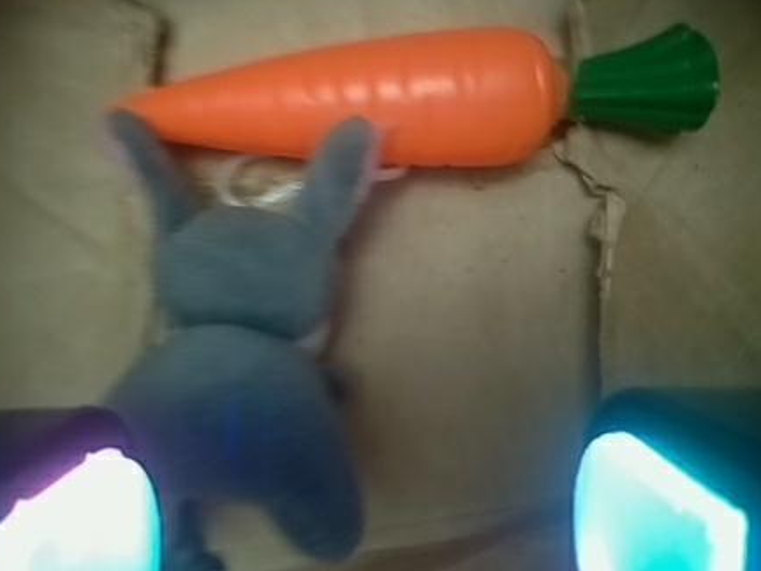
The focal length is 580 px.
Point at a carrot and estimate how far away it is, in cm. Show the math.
Pixel: (467, 97)
Endpoints: (129, 96), (566, 96)
Apparent size = 566 - 129 = 437 px
Real size ≈ 9.5 cm
Distance = focal length · real size / apparent size = 580 · 9.5 / 437 = 12.6 cm
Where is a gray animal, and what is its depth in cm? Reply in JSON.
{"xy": [228, 277], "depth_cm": 10.6}
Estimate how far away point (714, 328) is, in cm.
13.9
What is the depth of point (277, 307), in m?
0.106
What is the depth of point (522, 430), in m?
0.142
